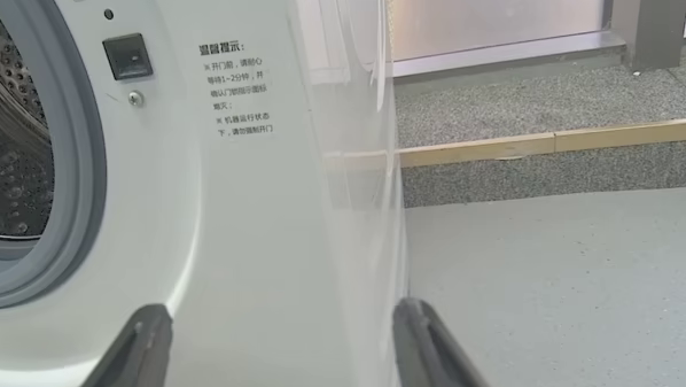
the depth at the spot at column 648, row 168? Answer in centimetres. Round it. It's about 96 centimetres away.
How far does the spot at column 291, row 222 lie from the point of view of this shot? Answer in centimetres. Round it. Around 31 centimetres.
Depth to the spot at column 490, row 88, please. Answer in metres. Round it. Roughly 1.12 metres.
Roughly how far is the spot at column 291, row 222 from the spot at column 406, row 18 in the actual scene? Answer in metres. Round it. Somewhere around 0.95 metres.
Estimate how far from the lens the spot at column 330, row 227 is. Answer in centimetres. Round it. The camera is 31 centimetres from the spot at column 330, row 227.
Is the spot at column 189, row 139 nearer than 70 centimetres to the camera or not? yes
